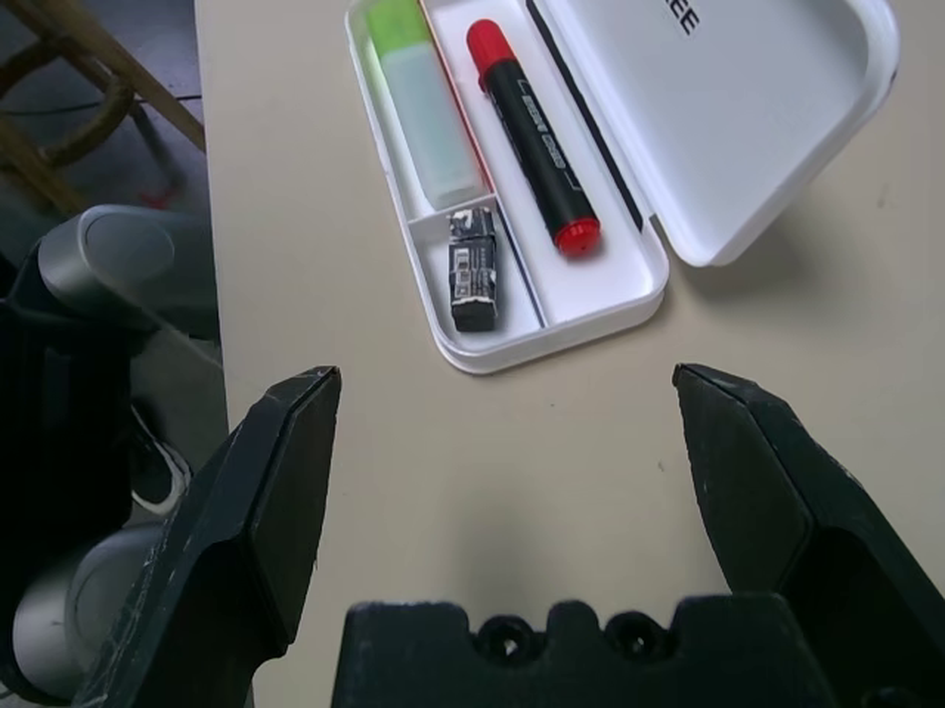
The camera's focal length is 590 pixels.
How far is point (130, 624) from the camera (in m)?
0.067
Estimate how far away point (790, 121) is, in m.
0.152
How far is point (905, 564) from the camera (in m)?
0.070
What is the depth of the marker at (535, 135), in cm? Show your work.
Physical span ≈ 1.7 cm
Edge pixels: (512, 147), (552, 127)
Apparent span = √((552 − 512)² + (147 − 127)²) = 45 px
Depth = focal length × physical span / apparent span = 590 × 1.7 / 45 = 22.3 cm
